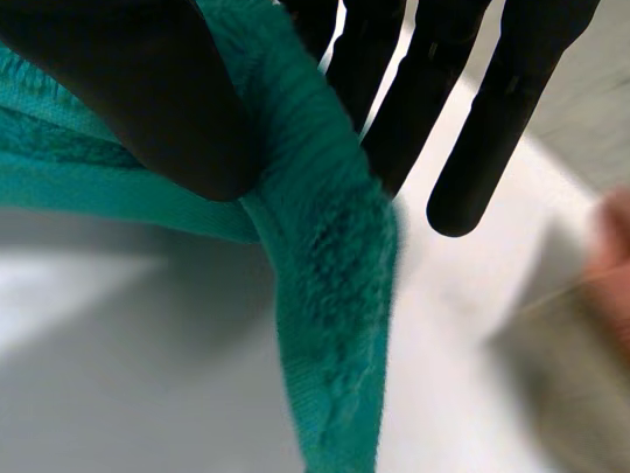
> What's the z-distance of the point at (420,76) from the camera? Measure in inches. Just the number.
4.9
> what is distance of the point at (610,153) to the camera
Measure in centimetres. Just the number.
51.0
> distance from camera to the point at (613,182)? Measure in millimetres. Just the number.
518
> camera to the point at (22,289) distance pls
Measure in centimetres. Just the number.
13.6
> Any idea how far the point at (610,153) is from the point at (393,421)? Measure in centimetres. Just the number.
47.5
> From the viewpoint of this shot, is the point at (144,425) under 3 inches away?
No.
